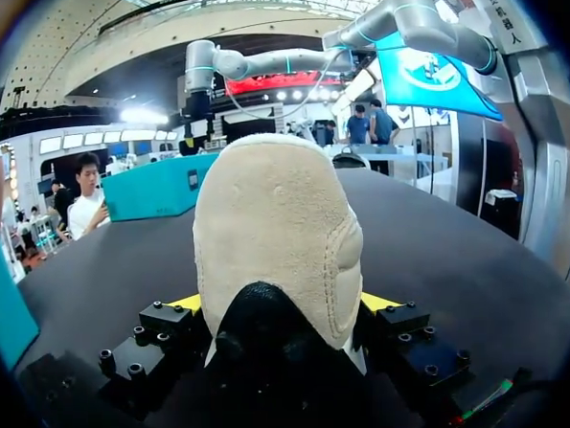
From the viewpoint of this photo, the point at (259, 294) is 0.060 m away.
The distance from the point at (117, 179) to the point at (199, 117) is 0.340 m.
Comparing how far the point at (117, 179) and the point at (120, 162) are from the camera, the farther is the point at (120, 162).
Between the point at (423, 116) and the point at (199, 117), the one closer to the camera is the point at (199, 117).
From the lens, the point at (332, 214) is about 0.068 m away.
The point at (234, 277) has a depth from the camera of 0.067 m.
